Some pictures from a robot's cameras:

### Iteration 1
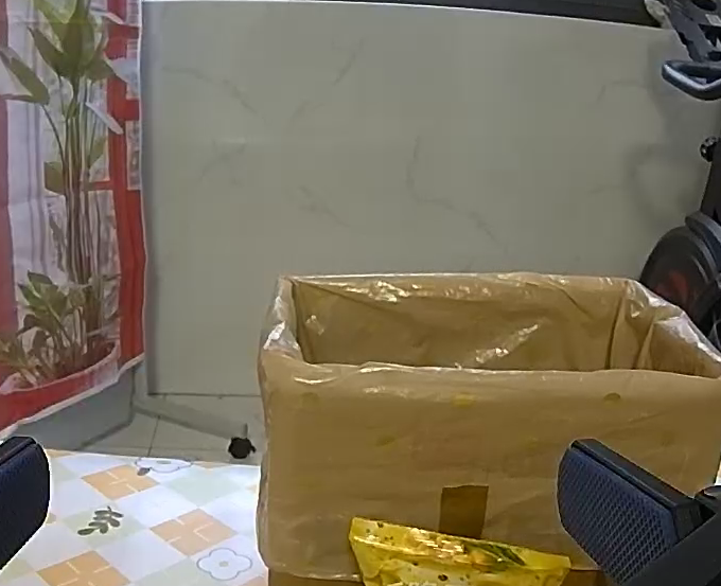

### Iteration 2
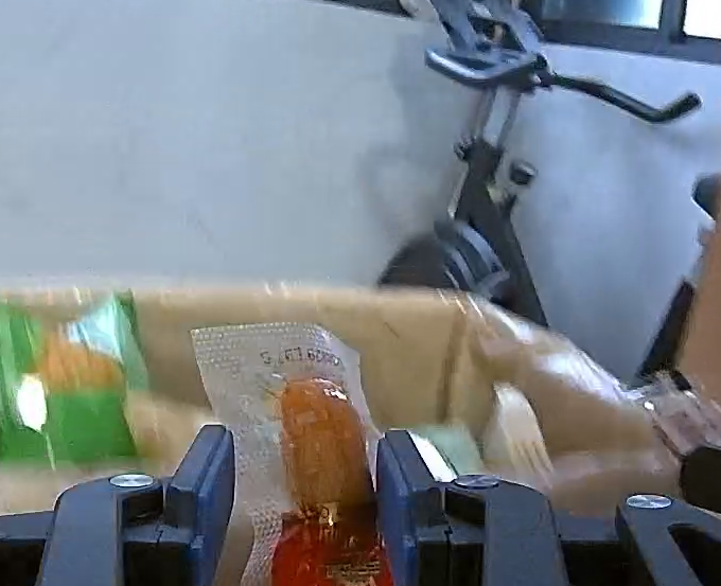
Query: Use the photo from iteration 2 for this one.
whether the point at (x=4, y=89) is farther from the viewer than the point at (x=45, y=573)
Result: yes
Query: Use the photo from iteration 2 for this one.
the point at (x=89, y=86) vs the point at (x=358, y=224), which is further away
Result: the point at (x=358, y=224)
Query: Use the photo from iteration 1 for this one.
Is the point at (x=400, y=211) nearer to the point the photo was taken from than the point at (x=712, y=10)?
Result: no
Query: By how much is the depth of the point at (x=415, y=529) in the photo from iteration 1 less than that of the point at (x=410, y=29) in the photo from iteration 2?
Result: 1.29 m
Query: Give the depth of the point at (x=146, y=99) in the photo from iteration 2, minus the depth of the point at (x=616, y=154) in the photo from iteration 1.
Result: -0.35 m
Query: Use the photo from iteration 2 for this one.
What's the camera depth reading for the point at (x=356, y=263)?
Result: 1.79 m
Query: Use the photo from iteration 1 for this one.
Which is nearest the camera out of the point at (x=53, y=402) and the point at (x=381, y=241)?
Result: the point at (x=53, y=402)
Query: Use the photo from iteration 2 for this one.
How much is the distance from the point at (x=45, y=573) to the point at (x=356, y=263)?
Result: 1.72 m
